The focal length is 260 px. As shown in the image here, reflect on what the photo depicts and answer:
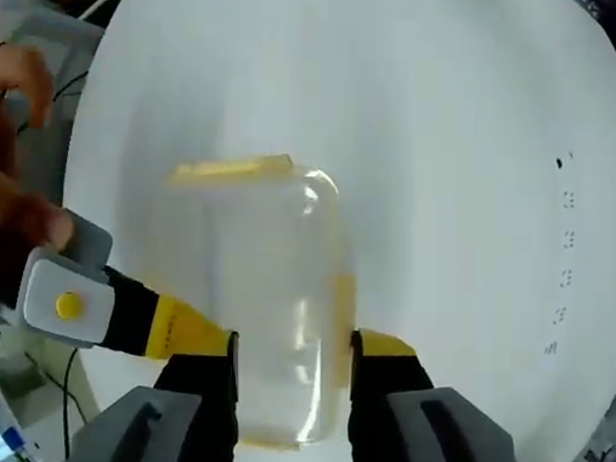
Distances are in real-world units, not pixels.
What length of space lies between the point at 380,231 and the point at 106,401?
1.381ft

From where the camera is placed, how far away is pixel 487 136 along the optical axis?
0.586ft

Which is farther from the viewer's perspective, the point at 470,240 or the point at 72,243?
the point at 470,240

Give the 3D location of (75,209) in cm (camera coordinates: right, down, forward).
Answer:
(-27.3, -2.2, 21.1)

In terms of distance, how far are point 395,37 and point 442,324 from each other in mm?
261

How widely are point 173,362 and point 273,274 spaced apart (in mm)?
124

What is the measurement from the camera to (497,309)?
18.2 centimetres

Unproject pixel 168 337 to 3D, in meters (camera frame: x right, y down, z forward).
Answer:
(-0.056, 0.045, 0.088)

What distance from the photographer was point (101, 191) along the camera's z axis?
207mm

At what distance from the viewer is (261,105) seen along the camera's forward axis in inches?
7.58

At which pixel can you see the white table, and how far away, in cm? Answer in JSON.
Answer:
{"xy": [438, 106], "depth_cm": 18.2}

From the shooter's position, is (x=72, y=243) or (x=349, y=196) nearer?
(x=72, y=243)

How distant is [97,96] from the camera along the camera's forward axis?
206 millimetres

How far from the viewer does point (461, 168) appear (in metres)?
0.18

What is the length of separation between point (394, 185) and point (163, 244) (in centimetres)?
19.9

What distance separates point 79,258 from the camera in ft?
0.22

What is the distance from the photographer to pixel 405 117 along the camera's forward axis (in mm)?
184

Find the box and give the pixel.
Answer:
(261, 289)
